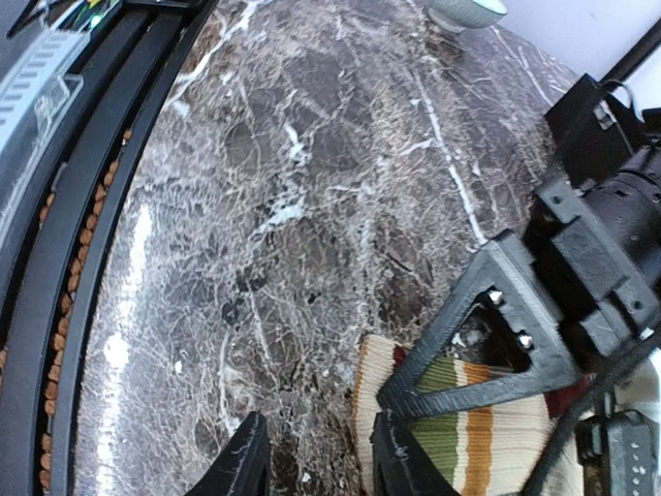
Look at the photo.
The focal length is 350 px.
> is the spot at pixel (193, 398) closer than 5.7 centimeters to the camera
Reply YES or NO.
NO.
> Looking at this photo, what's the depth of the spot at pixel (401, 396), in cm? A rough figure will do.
13 centimeters or so.
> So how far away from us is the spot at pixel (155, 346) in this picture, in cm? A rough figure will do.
The camera is 13 centimeters from the spot at pixel (155, 346).
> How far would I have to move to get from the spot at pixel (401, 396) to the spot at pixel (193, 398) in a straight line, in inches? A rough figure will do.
About 3 inches apart.
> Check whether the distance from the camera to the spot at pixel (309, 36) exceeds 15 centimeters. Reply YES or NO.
YES.
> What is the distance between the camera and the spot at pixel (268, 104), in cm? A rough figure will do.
21 centimeters from the camera.
